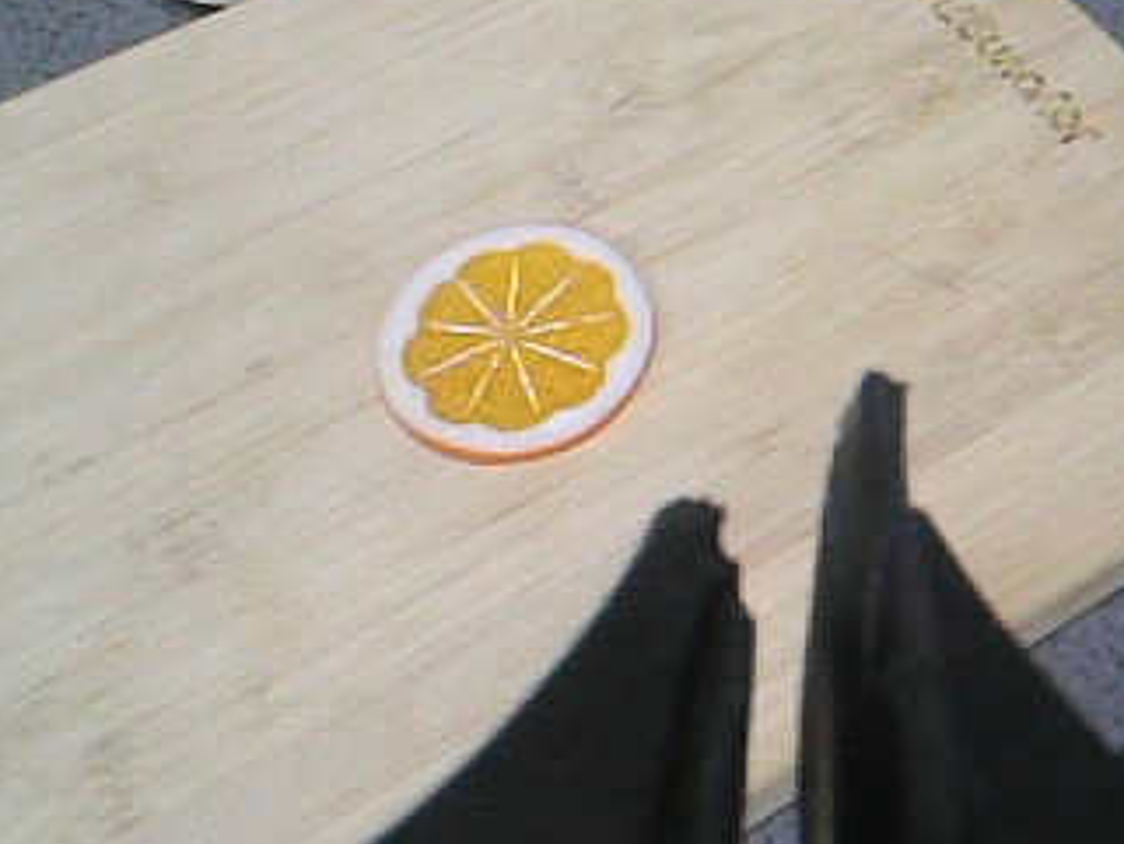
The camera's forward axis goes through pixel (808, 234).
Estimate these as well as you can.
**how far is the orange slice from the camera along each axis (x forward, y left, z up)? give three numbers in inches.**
(14.0, 2.4, -0.9)

